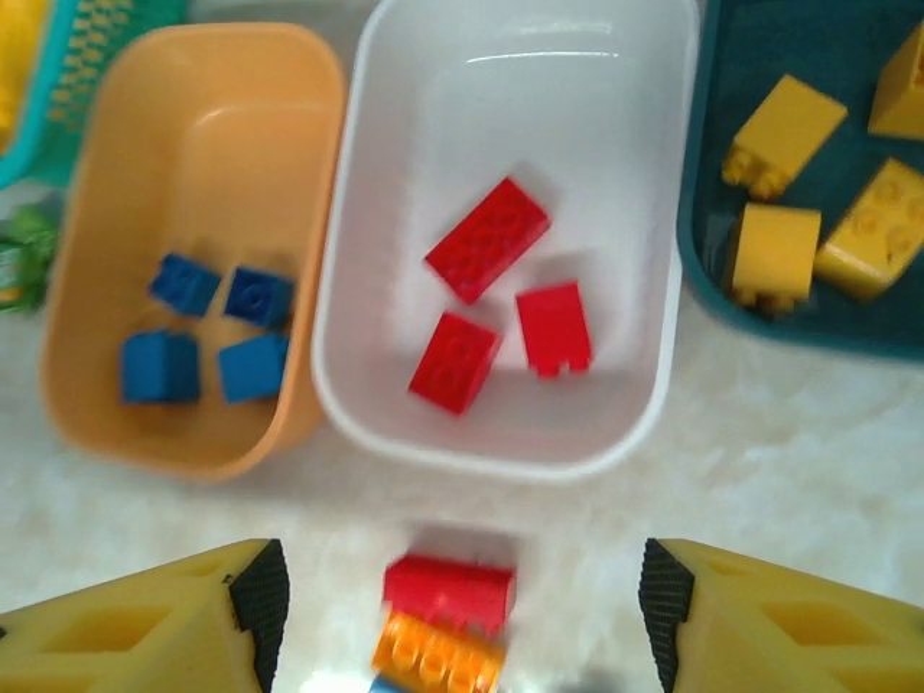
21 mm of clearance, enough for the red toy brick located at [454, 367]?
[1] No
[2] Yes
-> 1
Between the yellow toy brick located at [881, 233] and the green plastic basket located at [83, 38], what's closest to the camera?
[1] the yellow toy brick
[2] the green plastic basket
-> 1
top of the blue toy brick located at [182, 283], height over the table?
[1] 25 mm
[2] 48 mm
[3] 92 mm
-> 1
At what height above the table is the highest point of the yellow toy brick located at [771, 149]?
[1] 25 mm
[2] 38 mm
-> 2
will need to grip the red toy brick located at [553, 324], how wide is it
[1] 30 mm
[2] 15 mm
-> 1
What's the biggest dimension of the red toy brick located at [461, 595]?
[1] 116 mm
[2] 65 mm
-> 2
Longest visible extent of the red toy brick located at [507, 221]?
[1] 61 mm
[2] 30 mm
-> 1
